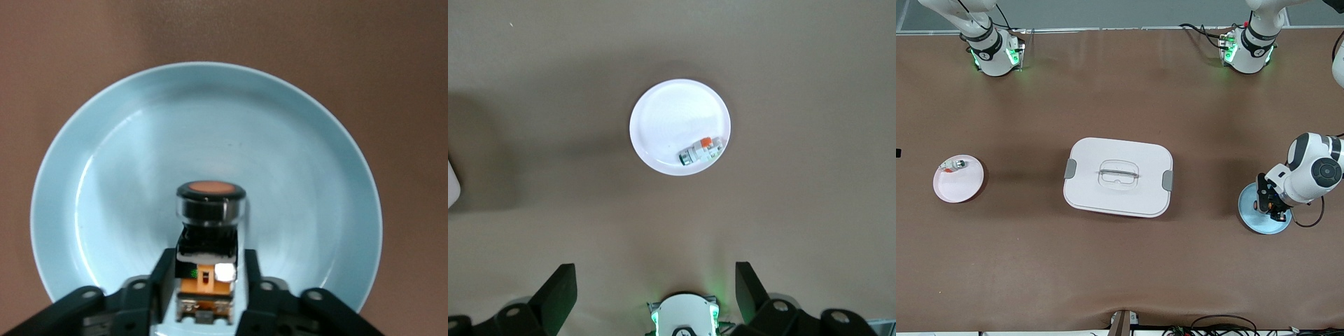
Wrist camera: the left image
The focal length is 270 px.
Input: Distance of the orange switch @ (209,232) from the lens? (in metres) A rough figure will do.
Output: 0.13
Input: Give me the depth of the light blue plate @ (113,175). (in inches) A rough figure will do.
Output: 6
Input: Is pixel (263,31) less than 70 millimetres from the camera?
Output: no
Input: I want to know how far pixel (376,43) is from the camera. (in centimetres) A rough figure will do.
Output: 14
